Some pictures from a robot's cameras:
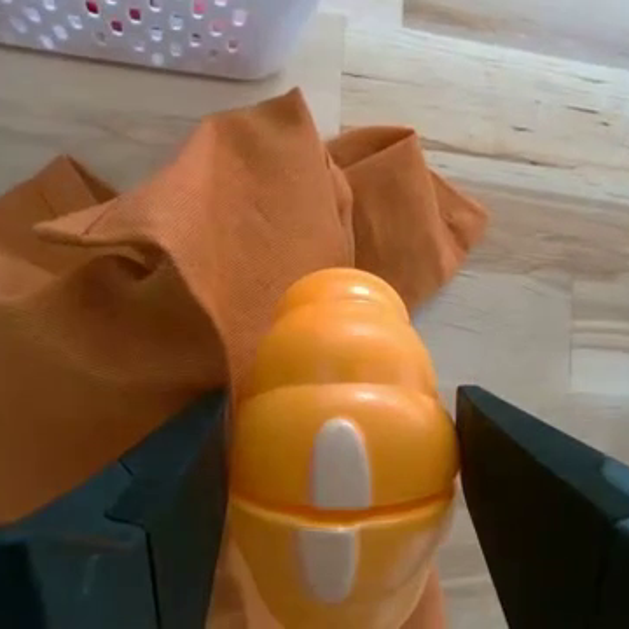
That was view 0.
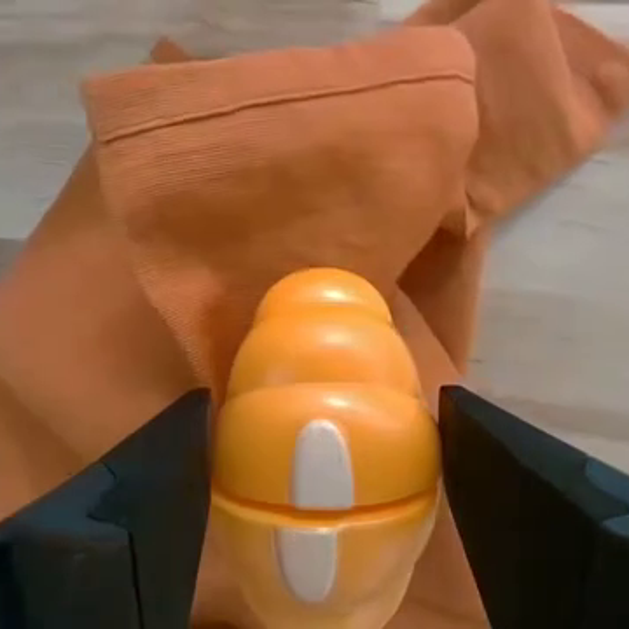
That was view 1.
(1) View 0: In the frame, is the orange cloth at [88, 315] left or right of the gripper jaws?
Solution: left
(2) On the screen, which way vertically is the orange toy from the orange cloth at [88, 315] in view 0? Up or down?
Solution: down
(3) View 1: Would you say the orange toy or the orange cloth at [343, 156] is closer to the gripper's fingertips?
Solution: orange toy
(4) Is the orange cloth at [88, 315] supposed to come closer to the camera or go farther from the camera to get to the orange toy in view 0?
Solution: closer
